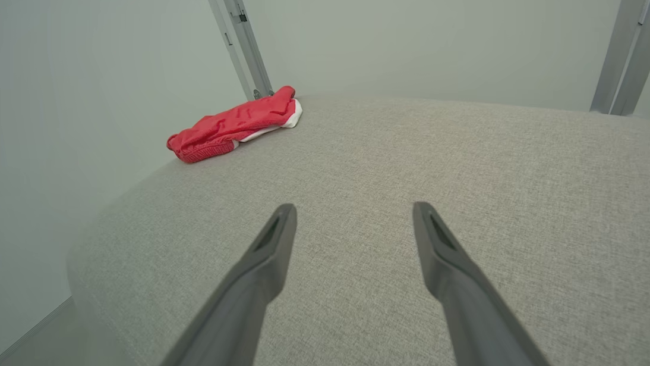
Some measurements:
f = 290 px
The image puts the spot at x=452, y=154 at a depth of 0.309 m.
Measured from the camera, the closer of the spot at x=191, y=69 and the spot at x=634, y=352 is the spot at x=634, y=352.
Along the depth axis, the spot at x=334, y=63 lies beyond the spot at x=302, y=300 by 0.666 m.
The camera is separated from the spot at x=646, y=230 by 0.186 m.
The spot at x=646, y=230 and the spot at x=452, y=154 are 0.166 m apart.
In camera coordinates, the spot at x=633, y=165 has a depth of 0.237 m.
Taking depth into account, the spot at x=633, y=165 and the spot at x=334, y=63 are 0.778 m apart.
